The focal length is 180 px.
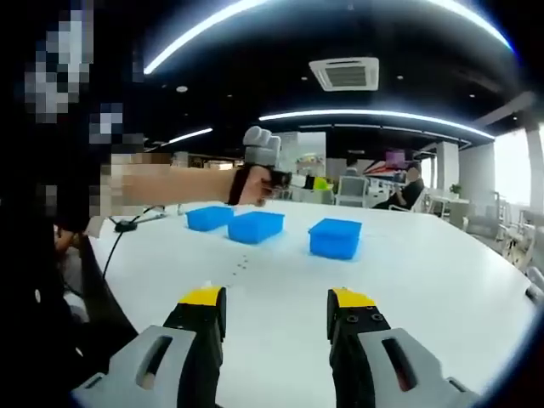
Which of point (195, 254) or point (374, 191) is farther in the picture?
point (374, 191)

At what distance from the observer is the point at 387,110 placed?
9.535 ft

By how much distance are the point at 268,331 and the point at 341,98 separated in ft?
12.08

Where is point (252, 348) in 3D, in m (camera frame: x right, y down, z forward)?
(-0.028, 0.160, 0.150)

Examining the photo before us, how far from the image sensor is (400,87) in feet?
6.27

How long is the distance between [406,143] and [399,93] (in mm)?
2409

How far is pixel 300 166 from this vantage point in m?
4.41

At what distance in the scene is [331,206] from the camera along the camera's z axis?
1.08m

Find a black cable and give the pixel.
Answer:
(128, 226)

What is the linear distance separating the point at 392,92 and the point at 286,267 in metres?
3.41

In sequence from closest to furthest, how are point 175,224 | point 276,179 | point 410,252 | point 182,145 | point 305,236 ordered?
point 276,179, point 410,252, point 305,236, point 175,224, point 182,145

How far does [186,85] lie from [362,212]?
3.40 m

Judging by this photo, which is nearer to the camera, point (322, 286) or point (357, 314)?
point (357, 314)

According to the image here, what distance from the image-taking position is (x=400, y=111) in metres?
2.76

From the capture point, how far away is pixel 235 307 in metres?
0.22

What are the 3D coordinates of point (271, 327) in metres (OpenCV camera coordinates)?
(-0.007, 0.154, 0.187)

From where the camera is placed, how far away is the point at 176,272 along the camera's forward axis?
296mm

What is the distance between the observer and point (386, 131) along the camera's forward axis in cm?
406.1
